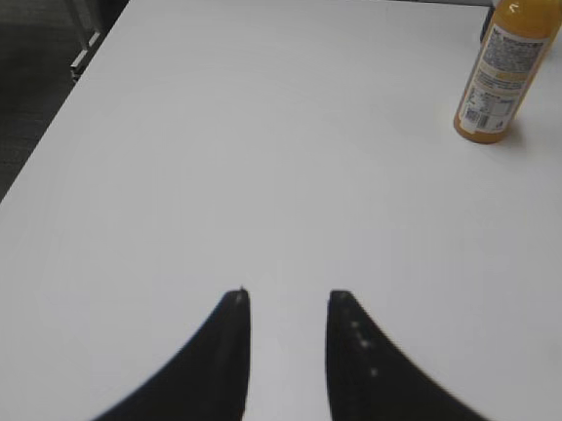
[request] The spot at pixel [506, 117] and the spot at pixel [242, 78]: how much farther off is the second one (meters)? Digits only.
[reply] 0.111
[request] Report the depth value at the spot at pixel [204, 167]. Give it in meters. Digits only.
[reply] 0.484
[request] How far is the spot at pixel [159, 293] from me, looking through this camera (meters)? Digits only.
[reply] 0.395
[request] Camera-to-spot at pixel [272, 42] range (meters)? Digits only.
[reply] 0.621
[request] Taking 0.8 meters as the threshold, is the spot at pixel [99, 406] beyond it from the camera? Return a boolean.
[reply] False
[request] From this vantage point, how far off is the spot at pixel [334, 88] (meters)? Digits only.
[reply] 0.557
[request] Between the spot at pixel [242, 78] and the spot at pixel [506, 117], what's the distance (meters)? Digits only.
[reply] 0.295
